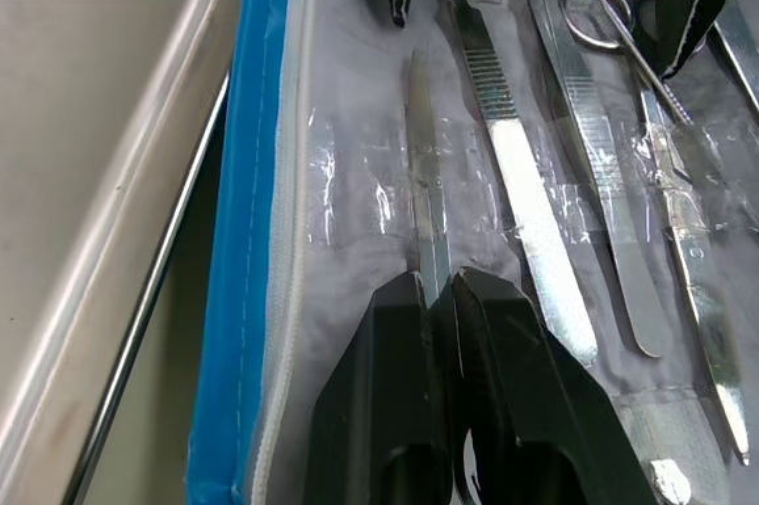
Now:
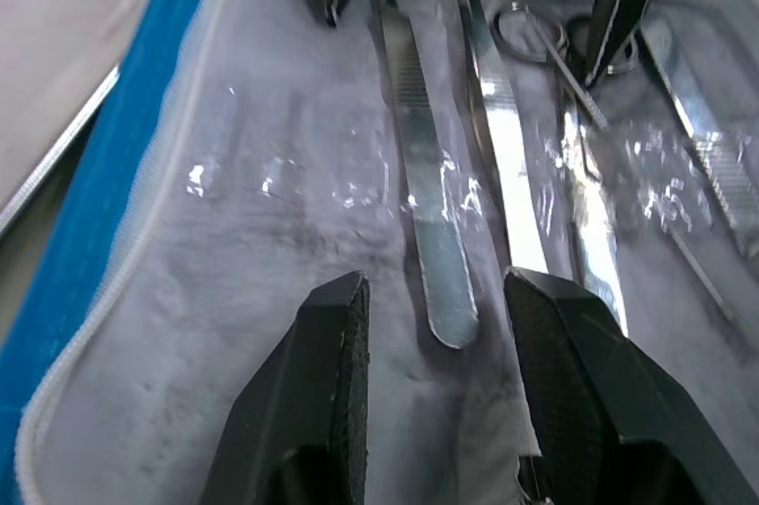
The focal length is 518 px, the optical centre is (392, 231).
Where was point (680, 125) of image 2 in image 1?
[755, 114]
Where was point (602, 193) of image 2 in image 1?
[692, 193]
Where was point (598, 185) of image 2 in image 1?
[687, 185]
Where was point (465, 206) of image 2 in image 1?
[568, 221]
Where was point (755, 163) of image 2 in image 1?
out of view
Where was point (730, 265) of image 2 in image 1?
out of view
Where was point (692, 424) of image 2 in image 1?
on the gripper
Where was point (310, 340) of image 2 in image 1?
on the gripper
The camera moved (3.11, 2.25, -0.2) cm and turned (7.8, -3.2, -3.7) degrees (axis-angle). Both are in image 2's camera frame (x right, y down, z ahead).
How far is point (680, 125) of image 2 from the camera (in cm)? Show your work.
In image 1: (755, 114)
Lens distortion: small
With the camera's turn undone = (755, 114) rotated by (-7.8, 3.2, 3.7) degrees = (797, 208)
Shift in x = 797 - 680 = 117 px
Pixels from centre = 797 - 392 = 405 px
Depth = (focal length * move right - pixels from centre * move ahead) / shift = (518 * 3.11 - 405 * (-0.2)) / 117 = (1610.98 - (-81)) / 117 = 1691.98 / 117 = 14.5 cm
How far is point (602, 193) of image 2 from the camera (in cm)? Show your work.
In image 1: (692, 193)
Lens distortion: small
With the camera's turn undone = (692, 193) rotated by (-7.8, 3.2, 3.7) degrees = (732, 285)
Shift in x = 732 - 602 = 130 px
Pixels from centre = 732 - 392 = 340 px
Depth = (focal length * move right - pixels from centre * move ahead) / shift = (518 * 3.11 - 340 * (-0.2)) / 130 = (1610.98 - (-68)) / 130 = 1678.98 / 130 = 12.9 cm
